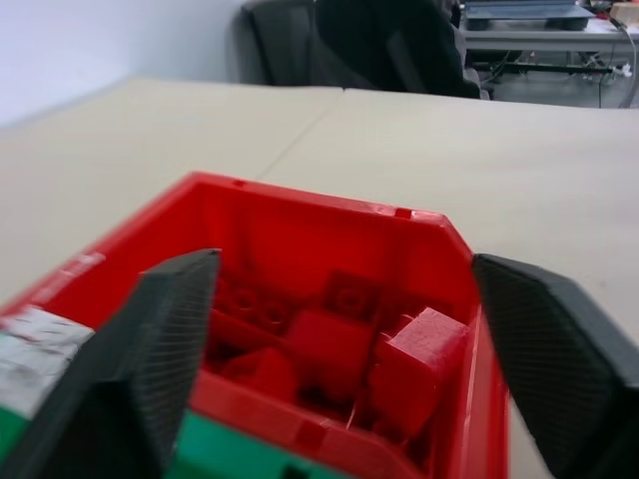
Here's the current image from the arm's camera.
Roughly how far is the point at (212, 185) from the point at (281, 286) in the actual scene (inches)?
Around 2.8 in.
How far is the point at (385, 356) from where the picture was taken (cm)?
Around 16.2 cm.
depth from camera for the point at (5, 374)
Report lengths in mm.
Around 134 mm.
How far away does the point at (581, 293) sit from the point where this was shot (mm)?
Around 72 mm.
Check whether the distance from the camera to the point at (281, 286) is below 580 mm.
Yes.
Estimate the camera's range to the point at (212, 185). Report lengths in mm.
Around 227 mm.
